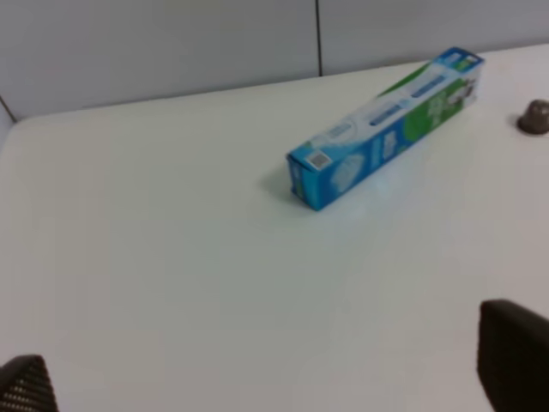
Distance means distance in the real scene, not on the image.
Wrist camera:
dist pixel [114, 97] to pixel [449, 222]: 0.438m
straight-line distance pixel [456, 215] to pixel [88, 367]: 0.353m
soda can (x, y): Soda can not found
